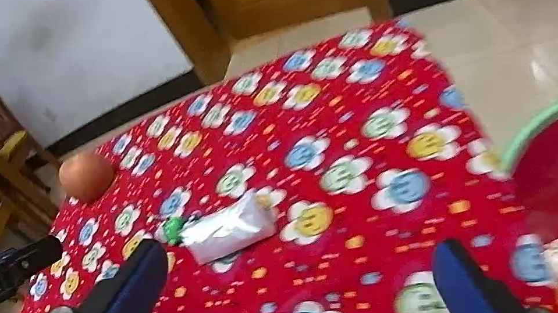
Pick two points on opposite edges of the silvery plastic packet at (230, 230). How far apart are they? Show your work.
Actual size ≈ 3.4 cm
Opposite edges: (219, 210), (241, 249)
Size in the image = √((241 - 219)² + (249 - 210)²) = 45 px
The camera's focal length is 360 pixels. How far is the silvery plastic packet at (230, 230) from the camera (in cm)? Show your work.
Distance = focal length × actual size / size in the image = 360 × 3.4 / 45 = 27.2 cm
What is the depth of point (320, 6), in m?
1.710
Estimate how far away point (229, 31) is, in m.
1.939
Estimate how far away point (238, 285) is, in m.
0.247
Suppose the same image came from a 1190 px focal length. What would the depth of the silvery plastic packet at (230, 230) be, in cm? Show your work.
Distance = focal length × actual size / size in the image = 1190 × 3.4 / 45 = 89.9 cm
